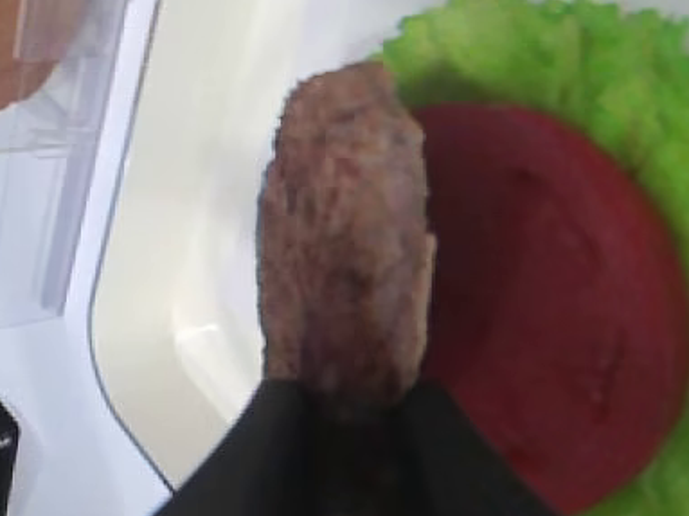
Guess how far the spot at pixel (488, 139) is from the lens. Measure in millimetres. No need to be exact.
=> 158 mm
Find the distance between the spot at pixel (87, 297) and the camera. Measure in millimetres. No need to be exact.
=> 338 mm
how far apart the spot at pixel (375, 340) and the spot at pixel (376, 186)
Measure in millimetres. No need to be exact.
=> 20 mm
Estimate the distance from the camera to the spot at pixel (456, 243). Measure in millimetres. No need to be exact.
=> 165 mm
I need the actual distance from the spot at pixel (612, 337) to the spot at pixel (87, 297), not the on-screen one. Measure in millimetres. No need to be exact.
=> 239 mm
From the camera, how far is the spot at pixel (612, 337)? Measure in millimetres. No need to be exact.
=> 146 mm
